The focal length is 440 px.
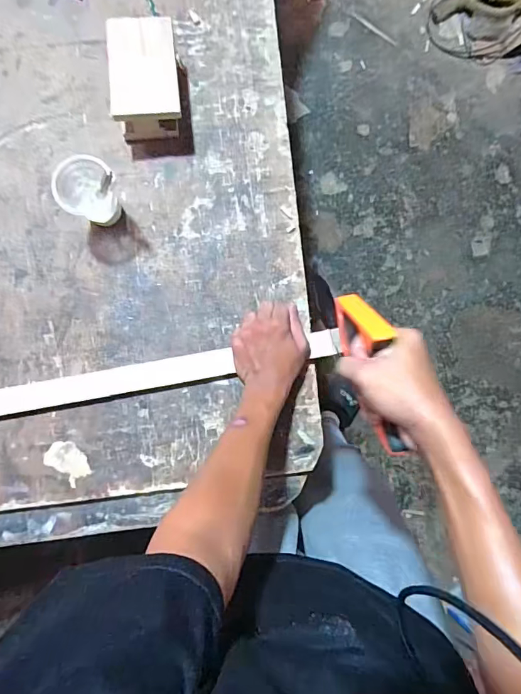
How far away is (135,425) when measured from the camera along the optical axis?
2.004ft

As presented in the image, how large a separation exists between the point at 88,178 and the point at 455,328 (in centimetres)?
120.7

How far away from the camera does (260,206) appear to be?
62.4 cm

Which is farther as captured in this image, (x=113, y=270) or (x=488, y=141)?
(x=488, y=141)

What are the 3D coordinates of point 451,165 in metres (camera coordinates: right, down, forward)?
(0.613, -0.581, 1.404)

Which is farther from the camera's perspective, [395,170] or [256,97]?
[395,170]

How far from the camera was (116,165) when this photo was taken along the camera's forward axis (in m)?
0.606

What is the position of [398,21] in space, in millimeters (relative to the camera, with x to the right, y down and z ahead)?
(433, -1023, 1376)

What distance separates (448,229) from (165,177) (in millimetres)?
1087

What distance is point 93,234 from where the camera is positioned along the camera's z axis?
0.611 metres

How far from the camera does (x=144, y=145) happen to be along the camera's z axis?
0.609 m

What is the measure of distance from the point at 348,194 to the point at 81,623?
1350mm

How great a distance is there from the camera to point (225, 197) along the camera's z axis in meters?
0.623

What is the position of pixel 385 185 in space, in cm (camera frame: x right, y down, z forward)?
(39.7, -51.2, 138.8)

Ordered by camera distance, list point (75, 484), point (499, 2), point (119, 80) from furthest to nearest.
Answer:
point (499, 2) → point (75, 484) → point (119, 80)

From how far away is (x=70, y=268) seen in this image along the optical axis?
60.9cm

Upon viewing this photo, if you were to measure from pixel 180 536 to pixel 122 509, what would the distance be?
13.32 inches

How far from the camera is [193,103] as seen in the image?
617 mm

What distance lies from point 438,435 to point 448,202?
4.162 ft

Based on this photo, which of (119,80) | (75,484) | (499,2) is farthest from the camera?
(499,2)

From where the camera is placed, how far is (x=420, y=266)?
54.95 inches

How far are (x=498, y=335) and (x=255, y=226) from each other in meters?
1.127
